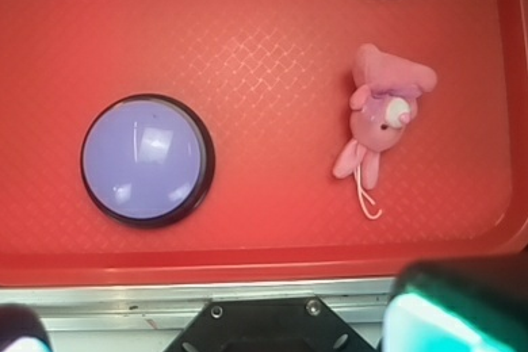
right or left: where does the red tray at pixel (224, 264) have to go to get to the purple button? left
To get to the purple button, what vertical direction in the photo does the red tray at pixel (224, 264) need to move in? up
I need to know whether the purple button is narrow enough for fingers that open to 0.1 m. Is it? Yep.
